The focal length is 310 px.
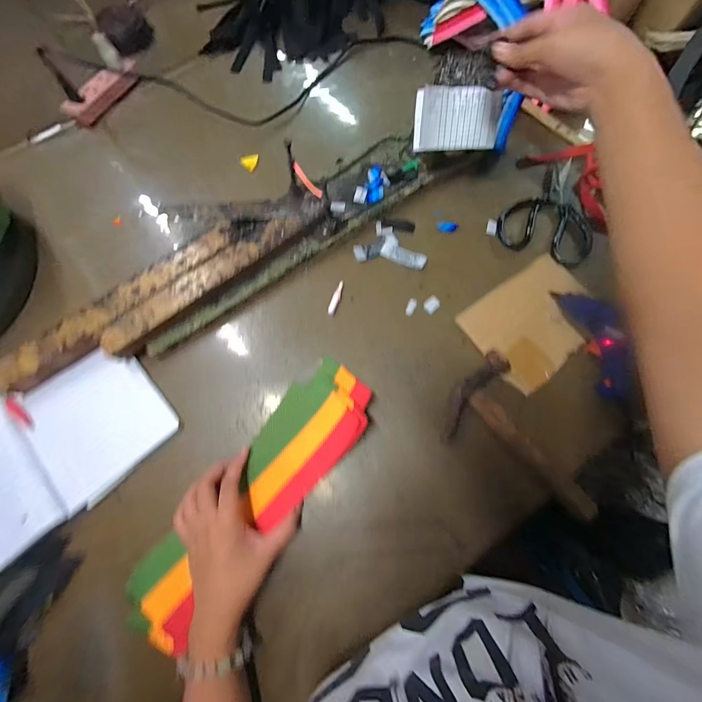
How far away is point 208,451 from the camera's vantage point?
372 millimetres

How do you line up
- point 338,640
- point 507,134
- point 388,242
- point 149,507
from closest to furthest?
point 338,640 < point 149,507 < point 388,242 < point 507,134

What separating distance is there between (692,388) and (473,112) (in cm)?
38.0

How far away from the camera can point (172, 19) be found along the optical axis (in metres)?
0.685

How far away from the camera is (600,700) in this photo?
153 mm

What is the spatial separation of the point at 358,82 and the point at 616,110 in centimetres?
45.4

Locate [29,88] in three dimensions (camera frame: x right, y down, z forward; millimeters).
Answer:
(-702, -574, 684)

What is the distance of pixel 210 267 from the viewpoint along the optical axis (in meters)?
0.398

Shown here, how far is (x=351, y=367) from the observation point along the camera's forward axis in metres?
0.400

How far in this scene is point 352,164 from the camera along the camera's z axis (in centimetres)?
47.3

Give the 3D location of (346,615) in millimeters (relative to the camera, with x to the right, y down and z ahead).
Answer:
(-5, 272, 321)

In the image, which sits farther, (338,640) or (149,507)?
(149,507)

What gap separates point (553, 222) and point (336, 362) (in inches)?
14.77

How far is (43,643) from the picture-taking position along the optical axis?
32.3 centimetres

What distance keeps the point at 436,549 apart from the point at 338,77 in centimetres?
74.2

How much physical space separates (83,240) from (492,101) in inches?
23.00

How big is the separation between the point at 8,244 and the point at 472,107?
636mm

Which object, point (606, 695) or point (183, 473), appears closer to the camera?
point (606, 695)

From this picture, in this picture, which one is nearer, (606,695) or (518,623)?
(606,695)

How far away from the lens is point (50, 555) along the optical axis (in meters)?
0.339

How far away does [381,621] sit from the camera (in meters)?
0.315

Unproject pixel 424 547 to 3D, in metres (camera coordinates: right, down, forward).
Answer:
(0.080, 0.213, 0.339)

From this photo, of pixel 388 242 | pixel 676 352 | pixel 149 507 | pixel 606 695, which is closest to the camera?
pixel 606 695
